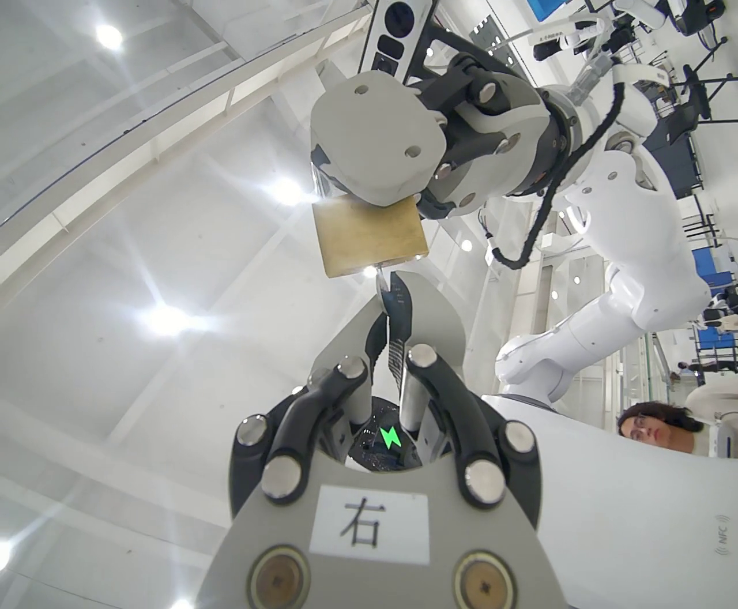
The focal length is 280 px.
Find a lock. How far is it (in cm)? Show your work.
Position in the image: (369, 241)
Opposite edges: (318, 241), (420, 218)
Size in the image = sqrt((420 - 318)**2 + (241 - 218)**2) = 105 px
Real size ~ 5.0 cm
Depth = focal length * real size / size in the image = 280 * 5.0 / 105 = 13.3 cm
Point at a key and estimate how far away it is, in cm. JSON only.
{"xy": [383, 287], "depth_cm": 13.9}
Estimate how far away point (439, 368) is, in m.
0.095
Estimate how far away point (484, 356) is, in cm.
454.7
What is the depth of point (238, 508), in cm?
6.5
